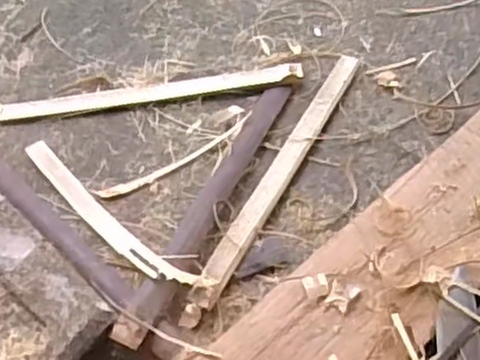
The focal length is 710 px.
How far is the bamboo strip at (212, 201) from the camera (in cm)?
73.0
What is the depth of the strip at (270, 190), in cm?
75.7
